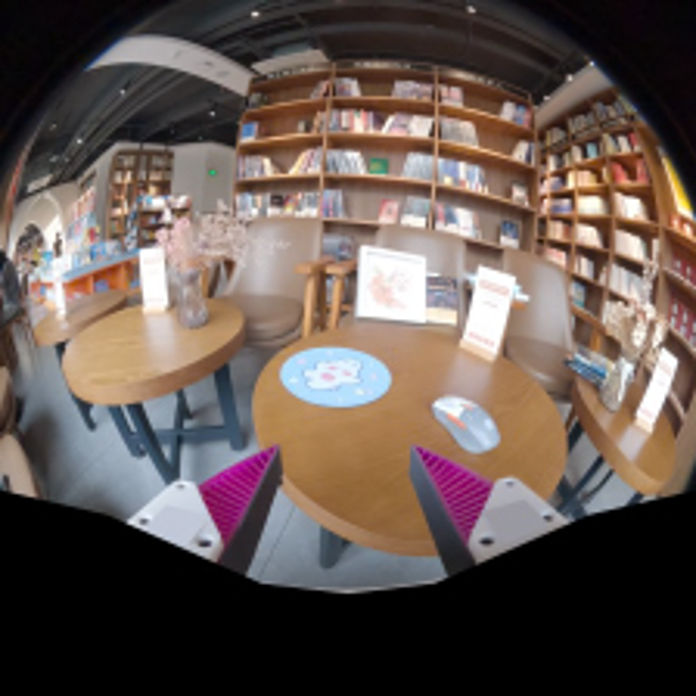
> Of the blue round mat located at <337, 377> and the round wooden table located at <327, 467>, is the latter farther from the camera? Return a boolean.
false
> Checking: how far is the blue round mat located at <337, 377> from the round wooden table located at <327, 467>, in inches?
8 in
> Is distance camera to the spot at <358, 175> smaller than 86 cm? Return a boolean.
false
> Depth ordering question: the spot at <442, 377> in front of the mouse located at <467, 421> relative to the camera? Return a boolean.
false
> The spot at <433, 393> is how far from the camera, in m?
0.48 m
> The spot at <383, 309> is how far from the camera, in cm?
106 cm
